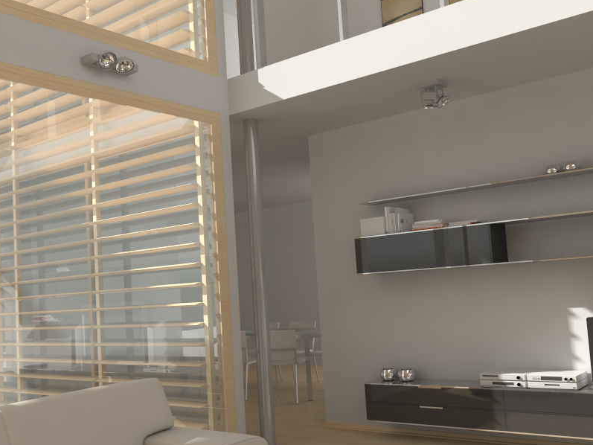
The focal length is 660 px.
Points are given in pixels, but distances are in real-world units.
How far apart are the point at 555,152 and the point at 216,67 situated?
8.87 ft

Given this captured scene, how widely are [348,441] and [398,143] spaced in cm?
252

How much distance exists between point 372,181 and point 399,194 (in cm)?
31

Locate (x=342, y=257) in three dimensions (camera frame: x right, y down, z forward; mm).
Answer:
(419, 320, 5961)

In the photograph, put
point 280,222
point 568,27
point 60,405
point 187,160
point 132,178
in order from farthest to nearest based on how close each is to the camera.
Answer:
point 280,222 > point 187,160 > point 132,178 > point 568,27 > point 60,405

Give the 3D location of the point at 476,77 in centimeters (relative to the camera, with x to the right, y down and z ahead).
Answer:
(130, -105, 471)

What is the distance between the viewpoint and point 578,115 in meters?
4.70

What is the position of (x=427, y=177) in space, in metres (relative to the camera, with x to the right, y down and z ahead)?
(1.09, -0.37, 5.45)

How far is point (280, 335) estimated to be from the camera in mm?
7399

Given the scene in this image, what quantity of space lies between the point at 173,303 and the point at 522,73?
2992mm

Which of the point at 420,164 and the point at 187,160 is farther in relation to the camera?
the point at 420,164

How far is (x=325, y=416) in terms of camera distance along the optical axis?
6465 millimetres

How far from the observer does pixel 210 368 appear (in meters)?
4.93

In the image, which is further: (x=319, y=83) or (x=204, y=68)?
(x=204, y=68)

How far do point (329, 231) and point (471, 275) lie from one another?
1.45 m

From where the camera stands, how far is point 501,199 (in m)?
5.03

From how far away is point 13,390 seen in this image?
3.77 meters

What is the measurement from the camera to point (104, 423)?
10.5ft

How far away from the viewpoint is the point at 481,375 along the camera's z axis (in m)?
4.81

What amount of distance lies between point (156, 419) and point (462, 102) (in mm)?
3405

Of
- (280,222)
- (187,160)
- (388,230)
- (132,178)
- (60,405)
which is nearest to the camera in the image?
(60,405)

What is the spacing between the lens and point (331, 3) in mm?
6151

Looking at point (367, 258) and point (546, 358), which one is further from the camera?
point (367, 258)
